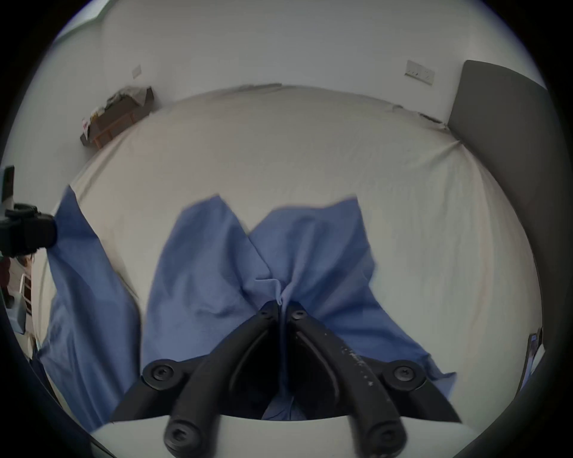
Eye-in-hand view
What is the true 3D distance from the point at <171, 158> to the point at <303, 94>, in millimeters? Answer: approx 590 millimeters
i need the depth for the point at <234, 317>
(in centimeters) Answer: Around 11.0 centimeters.
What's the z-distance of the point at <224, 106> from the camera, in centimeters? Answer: Roughly 49.2 centimeters.
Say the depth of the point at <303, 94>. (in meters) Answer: I'd say 0.556 meters.
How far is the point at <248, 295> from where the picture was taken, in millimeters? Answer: The point at <248, 295> sits about 125 millimeters away.
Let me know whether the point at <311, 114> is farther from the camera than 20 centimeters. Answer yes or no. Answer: Yes.
